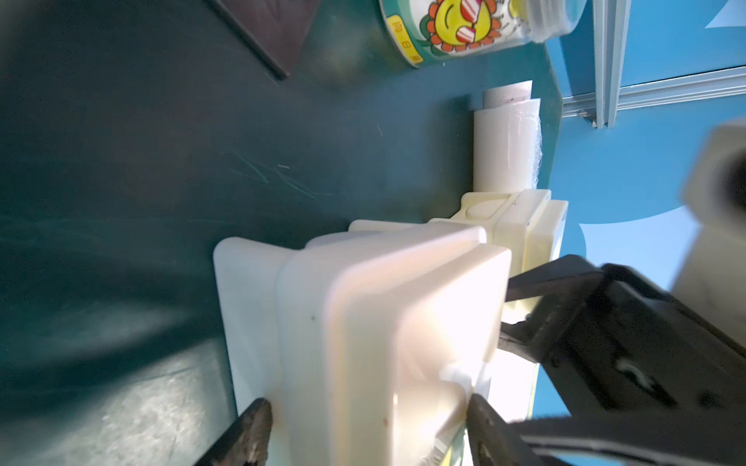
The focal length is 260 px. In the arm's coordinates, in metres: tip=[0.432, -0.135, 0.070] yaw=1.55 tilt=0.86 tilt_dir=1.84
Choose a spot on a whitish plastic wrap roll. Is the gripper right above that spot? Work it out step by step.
Whitish plastic wrap roll: pixel (506, 125)
Spot straight below the gripper: (369, 398)
Error right in the image ≈ 0.192 m
Error up in the image ≈ 0.113 m
Image right, in the arm's axes = (cos(yaw), sin(yaw)) = (cos(1.55), sin(1.55)) = (0.021, 1.000)
Image up, in the arm's axes = (-sin(yaw), cos(yaw)) = (-1.000, 0.021)
Move = error right × image right + error up × image up = 0.192 × (0.021, 1.000) + 0.113 × (-1.000, 0.021) = (-0.109, 0.194) m
New position = tip + move = (0.432, -0.135) + (-0.109, 0.194) = (0.323, 0.059) m
Length of the move = √((-0.109)² + 0.194²) = 0.223 m
Lined up (within 0.02 m)? 0.223 ≥ 0.02, so no
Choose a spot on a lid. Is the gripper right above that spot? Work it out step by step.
Lid: pixel (553, 18)
Spot straight below the gripper: (369, 398)
Error right in the image ≈ 0.090 m
Error up in the image ≈ 0.134 m
Image right, in the arm's axes = (cos(yaw), sin(yaw)) = (cos(1.55), sin(1.55)) = (0.021, 1.000)
Image up, in the arm's axes = (-sin(yaw), cos(yaw)) = (-1.000, 0.021)
Move = error right × image right + error up × image up = 0.090 × (0.021, 1.000) + 0.134 × (-1.000, 0.021) = (-0.132, 0.093) m
New position = tip + move = (0.432, -0.135) + (-0.132, 0.093) = (0.300, -0.042) m
Length of the move = √((-0.132)² + 0.093²) = 0.161 m
Lined up (within 0.02 m)? 0.161 ≥ 0.02, so no
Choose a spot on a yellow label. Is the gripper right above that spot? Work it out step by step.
Yellow label: pixel (397, 28)
Spot straight below the gripper: (369, 398)
Error right in the image ≈ 0.074 m
Error up in the image ≈ 0.147 m
Image right, in the arm's axes = (cos(yaw), sin(yaw)) = (cos(1.55), sin(1.55)) = (0.021, 1.000)
Image up, in the arm's axes = (-sin(yaw), cos(yaw)) = (-1.000, 0.021)
Move = error right × image right + error up × image up = 0.074 × (0.021, 1.000) + 0.147 × (-1.000, 0.021) = (-0.145, 0.077) m
New position = tip + move = (0.432, -0.135) + (-0.145, 0.077) = (0.287, -0.058) m
Length of the move = √((-0.145)² + 0.077²) = 0.164 m
Lined up (within 0.02 m)? 0.164 ≥ 0.02, so no
